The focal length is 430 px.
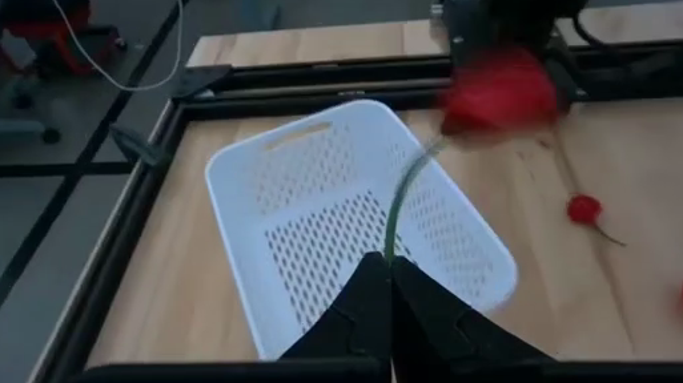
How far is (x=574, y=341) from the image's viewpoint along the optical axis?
288 millimetres

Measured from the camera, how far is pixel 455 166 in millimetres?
404

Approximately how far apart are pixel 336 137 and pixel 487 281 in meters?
0.162

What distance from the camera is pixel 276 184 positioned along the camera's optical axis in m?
0.348

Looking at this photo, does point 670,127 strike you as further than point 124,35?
No

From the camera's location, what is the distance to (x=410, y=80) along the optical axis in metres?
0.479

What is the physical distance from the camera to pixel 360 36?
0.569 m

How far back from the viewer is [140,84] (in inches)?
82.59

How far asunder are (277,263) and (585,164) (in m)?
0.289

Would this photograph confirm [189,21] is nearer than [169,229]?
No

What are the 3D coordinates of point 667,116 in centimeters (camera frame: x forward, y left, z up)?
(41.9, -32.1, 7.4)

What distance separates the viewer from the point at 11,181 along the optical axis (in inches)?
68.02

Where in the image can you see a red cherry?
(495, 93)

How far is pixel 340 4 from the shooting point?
8.094ft

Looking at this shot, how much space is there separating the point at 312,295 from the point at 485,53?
12.23 inches

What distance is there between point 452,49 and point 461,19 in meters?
0.055

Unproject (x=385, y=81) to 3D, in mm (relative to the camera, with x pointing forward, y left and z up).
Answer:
(483, -49, 122)

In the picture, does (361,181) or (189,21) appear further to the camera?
(189,21)
